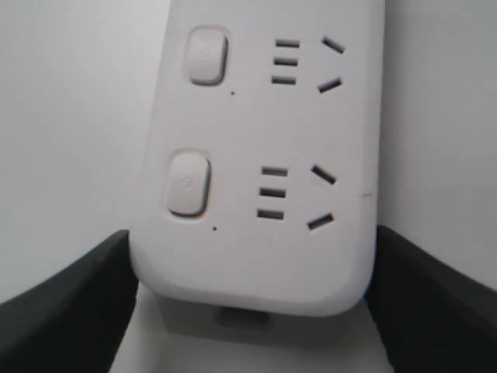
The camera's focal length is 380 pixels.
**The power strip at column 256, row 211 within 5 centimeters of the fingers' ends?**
Yes.

